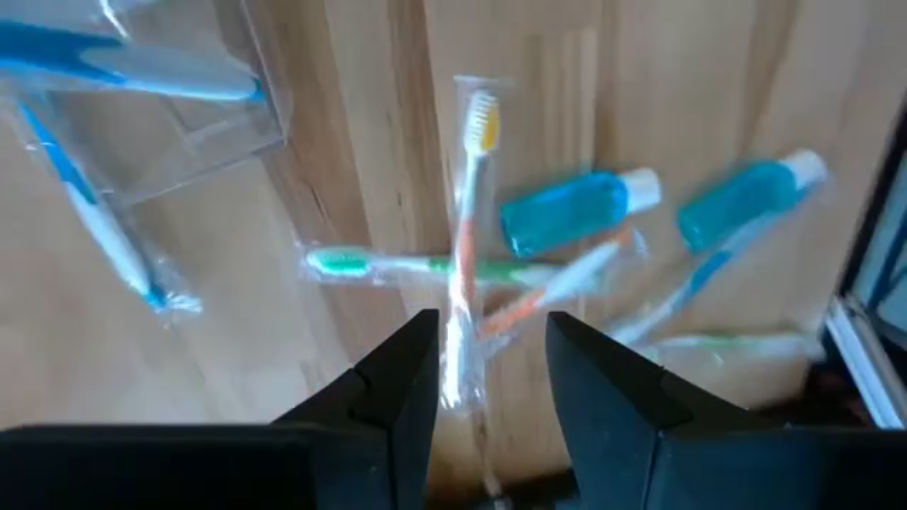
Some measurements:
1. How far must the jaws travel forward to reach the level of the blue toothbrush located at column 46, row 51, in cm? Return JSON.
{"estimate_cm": 3.7}
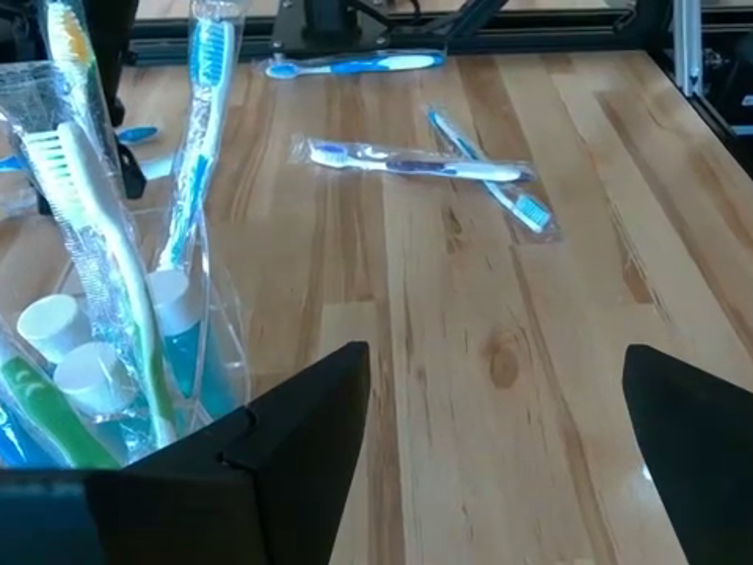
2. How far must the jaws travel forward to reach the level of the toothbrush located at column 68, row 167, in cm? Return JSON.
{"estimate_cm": 5.8}
